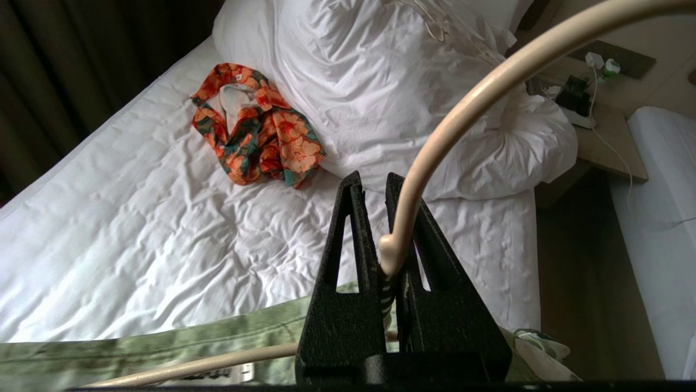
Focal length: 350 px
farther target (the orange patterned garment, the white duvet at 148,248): The orange patterned garment.
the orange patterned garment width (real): 22.7 cm.
